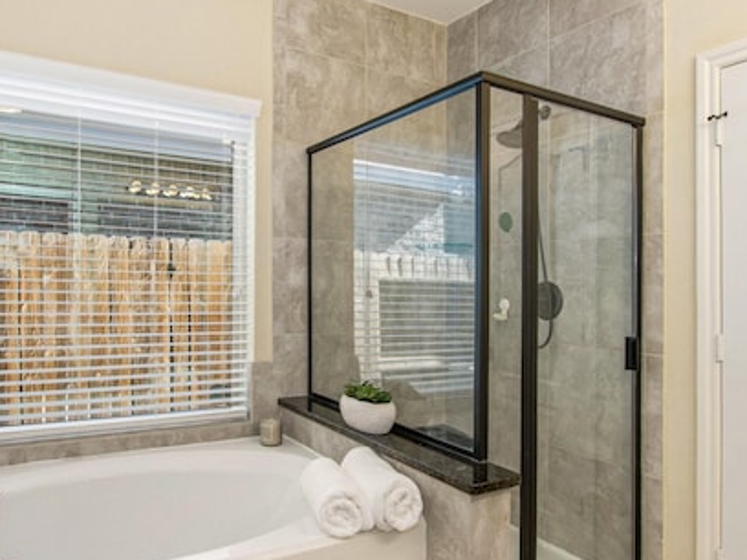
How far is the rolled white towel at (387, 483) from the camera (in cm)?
171.9
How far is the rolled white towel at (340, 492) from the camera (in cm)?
170.4
